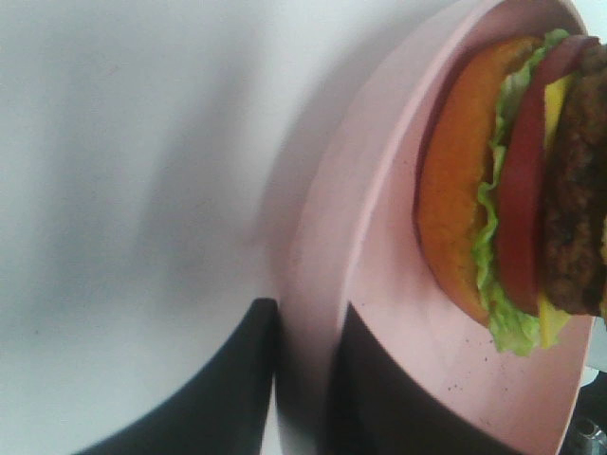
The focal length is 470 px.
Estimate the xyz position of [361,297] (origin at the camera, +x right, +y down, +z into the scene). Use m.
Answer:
(0.019, 0.028, 0.152)

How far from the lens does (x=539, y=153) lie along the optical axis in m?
0.125

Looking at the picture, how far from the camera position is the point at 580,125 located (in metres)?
0.119

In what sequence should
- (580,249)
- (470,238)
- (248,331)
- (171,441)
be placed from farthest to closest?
(470,238)
(580,249)
(248,331)
(171,441)

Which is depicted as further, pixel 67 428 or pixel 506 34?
pixel 506 34

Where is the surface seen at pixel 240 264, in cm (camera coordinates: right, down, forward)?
(-1.8, 1.5, 13.1)

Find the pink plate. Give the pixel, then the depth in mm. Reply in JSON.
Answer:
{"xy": [379, 285], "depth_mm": 157}

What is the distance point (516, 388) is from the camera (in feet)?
0.632

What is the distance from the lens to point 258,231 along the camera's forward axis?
132mm

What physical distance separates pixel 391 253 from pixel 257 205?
0.171ft

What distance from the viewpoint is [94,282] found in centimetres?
11.1

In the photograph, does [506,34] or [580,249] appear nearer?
[580,249]

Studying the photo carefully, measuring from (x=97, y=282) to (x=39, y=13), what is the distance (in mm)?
58

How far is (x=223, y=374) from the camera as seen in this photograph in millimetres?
81

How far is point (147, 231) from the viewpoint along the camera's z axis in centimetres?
11.5

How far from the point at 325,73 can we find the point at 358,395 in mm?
87

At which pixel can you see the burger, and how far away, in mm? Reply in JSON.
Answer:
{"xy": [517, 181], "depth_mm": 129}

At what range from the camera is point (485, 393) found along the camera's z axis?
0.620ft

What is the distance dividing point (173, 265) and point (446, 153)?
0.287 ft
